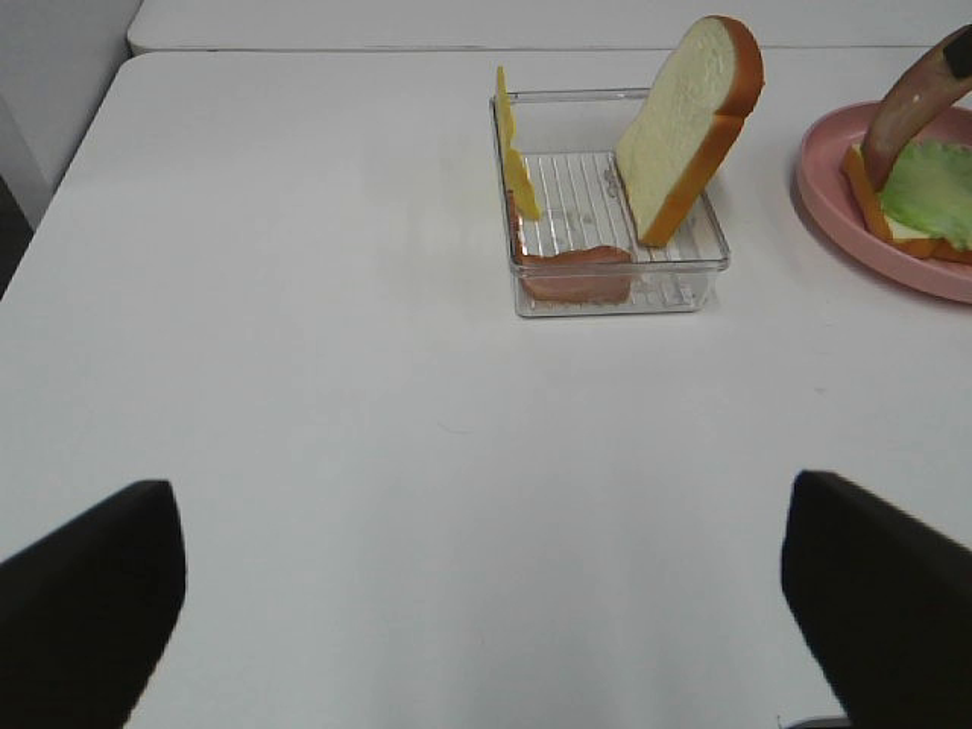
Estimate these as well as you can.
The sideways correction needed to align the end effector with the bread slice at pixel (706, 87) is 5.6 inches right.
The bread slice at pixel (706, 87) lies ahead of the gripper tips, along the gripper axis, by 15.1 inches.
